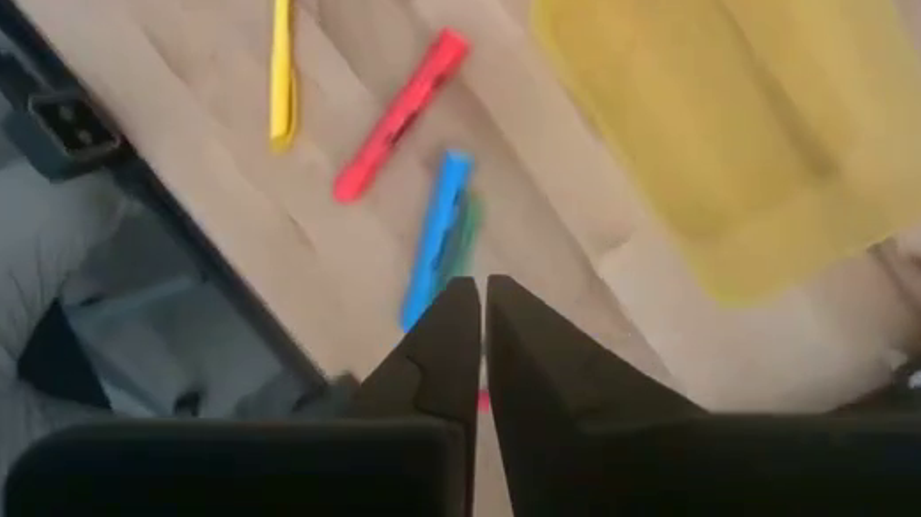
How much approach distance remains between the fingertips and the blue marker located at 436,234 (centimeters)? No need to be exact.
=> ~22 cm
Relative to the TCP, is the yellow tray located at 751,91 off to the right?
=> yes
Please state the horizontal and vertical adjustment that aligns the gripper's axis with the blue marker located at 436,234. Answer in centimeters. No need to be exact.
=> left 1 cm; down 8 cm
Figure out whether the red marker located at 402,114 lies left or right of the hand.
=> left
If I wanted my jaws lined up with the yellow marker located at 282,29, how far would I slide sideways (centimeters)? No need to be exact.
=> left 10 cm
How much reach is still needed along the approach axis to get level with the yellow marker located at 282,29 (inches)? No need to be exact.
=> ~10 in
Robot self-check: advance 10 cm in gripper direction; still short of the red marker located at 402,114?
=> yes
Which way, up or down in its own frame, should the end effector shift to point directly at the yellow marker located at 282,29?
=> up
